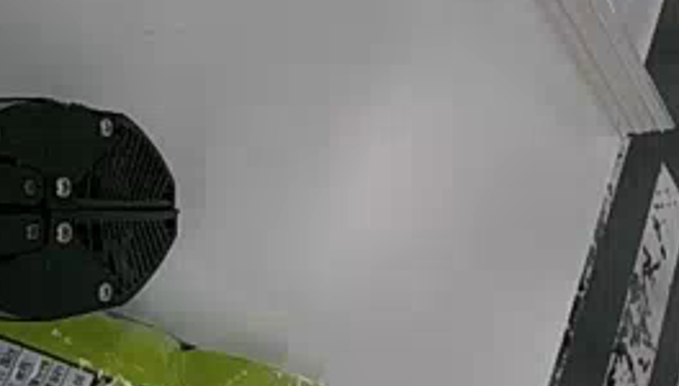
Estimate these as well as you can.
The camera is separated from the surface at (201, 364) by 22.5 cm.
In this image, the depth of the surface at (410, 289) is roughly 33.5 cm.
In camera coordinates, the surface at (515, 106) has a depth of 41.3 cm.
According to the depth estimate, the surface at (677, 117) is 262.5 cm from the camera.
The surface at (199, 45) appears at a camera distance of 25.2 cm.
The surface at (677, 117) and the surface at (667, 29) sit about 41.1 cm from each other.
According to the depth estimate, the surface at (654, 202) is 243.3 cm from the camera.
